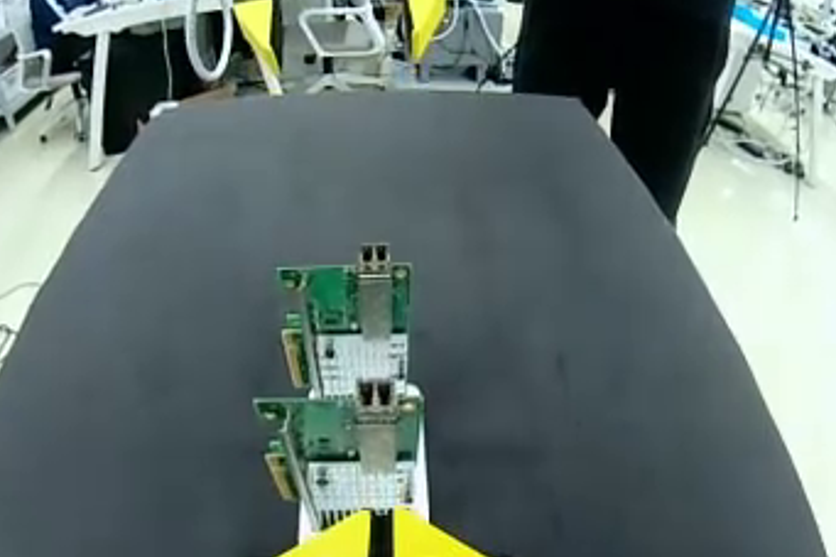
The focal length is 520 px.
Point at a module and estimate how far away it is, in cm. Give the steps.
Pixel: (344, 337)
Opposite edges: (284, 324), (409, 319)
Size in pixels = sqrt((409 - 284)^2 + (324 - 319)^2) = 125 px
Physical size ≈ 6.4 cm
Distance = focal length * physical size / size in pixels = 520 * 6.4 / 125 = 26.6 cm
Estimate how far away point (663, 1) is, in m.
0.69
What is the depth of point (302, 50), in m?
2.30
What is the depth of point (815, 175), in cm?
216.9
